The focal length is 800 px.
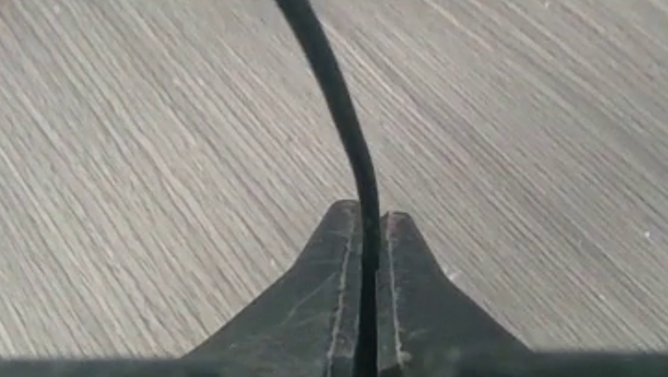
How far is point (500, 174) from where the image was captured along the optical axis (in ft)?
0.85

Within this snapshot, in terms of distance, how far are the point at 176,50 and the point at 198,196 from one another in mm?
63

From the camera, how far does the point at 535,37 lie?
28.3cm

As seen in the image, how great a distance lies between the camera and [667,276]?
23.6 cm

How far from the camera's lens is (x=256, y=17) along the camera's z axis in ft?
0.99

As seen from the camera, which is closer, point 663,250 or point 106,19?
point 663,250

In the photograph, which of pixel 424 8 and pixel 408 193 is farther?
pixel 424 8

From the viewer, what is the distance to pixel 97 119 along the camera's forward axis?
0.29 m

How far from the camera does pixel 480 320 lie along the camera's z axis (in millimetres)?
93

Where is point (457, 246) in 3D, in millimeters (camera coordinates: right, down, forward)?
(39, 18, 248)

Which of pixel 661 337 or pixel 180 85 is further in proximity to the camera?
pixel 180 85

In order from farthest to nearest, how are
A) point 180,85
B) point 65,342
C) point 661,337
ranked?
point 180,85 → point 65,342 → point 661,337

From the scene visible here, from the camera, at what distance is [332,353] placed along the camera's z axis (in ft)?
0.27

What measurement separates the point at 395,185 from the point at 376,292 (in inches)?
6.23

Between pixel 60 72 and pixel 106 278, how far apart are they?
8.7 centimetres

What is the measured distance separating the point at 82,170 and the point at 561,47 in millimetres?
172

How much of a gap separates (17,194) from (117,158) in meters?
0.03

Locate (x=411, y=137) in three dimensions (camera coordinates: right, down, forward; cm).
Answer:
(2.7, -1.7, 26.9)

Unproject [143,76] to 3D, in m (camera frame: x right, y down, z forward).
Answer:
(-0.069, -0.041, 0.293)

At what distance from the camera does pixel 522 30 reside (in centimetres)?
28.5

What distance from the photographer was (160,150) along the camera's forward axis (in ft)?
0.91

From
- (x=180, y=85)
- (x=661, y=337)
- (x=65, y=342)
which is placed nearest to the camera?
(x=661, y=337)

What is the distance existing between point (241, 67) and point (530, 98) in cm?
10.4
